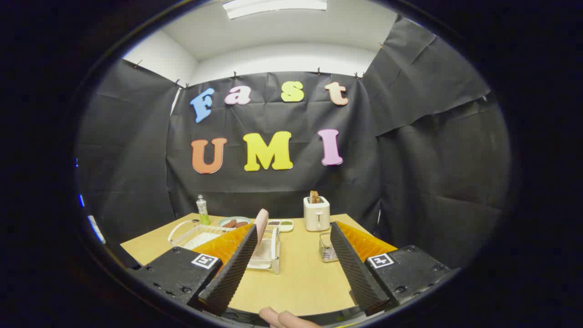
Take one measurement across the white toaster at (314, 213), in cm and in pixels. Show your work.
True size ~ 12.6 cm
Edges: (303, 214), (329, 212)
Apparent size = sqrt((329 - 303)**2 + (214 - 212)**2) = 26 px
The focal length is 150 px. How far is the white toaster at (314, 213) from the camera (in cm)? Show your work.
Distance = focal length * true size / apparent size = 150 * 12.6 / 26 = 72.7 cm
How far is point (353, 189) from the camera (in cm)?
104.5
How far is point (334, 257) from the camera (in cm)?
39.2
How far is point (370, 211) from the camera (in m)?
1.027
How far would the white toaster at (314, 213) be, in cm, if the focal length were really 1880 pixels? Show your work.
Distance = focal length * true size / apparent size = 1880 * 12.6 / 26 = 911.1 cm
